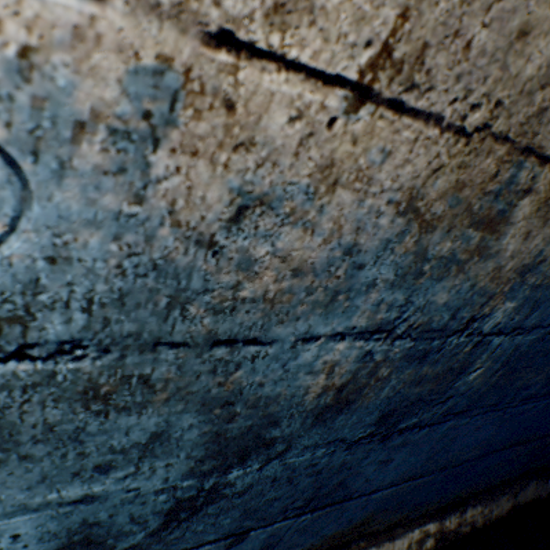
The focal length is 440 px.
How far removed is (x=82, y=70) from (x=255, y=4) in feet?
0.47

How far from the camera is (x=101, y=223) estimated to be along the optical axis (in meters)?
0.39

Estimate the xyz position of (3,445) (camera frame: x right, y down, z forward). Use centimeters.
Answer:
(-33, 21, 50)

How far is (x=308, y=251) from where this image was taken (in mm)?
546

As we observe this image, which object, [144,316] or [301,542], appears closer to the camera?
[144,316]

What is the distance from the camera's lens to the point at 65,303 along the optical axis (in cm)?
42

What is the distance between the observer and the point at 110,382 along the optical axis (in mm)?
520

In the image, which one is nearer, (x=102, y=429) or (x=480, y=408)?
(x=102, y=429)

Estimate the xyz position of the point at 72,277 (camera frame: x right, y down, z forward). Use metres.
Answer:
(-0.20, 0.00, 0.41)

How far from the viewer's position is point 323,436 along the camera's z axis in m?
0.91

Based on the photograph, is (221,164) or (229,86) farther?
(221,164)

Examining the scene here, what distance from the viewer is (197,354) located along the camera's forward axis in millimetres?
566

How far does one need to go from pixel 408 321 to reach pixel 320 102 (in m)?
0.46

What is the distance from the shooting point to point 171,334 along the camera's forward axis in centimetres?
52

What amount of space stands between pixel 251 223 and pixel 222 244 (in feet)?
0.13

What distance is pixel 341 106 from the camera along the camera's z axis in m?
0.44

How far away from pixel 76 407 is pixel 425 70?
54cm

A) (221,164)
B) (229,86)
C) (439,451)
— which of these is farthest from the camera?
(439,451)

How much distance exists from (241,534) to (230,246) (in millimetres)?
877

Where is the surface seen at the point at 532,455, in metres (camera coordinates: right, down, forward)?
(1.19, 0.84, 2.12)

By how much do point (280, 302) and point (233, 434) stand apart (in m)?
0.29

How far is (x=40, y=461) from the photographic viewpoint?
0.55 metres

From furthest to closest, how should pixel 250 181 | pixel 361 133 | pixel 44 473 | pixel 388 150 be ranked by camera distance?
pixel 44 473 → pixel 388 150 → pixel 361 133 → pixel 250 181
